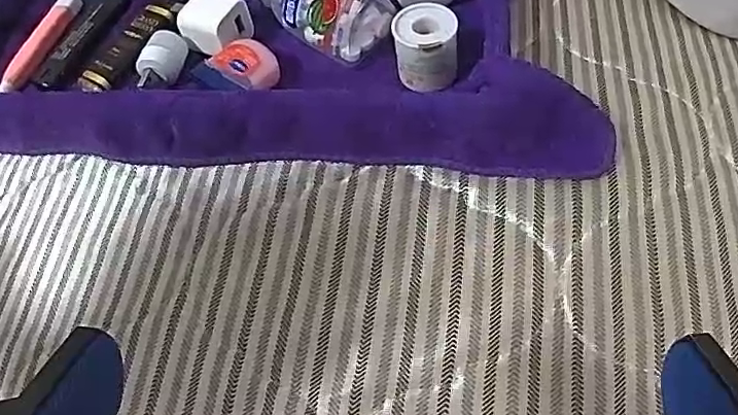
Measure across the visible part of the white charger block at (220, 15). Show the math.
Real size ≈ 3.6 cm
Opposite edges: (181, 34), (245, 4)
Size in the image = √((245 - 181)² + (34 - 4)²) = 71 px
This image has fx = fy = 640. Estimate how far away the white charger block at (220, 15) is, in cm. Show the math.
Distance from the camera = focal length × real size / size in the image = 640 × 3.6 / 71 = 32.5 cm
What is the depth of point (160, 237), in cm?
26.8
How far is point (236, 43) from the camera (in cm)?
30.3
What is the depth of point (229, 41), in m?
0.313
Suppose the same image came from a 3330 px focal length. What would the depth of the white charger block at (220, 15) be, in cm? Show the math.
Distance from the camera = focal length × real size / size in the image = 3330 × 3.6 / 71 = 168.8 cm
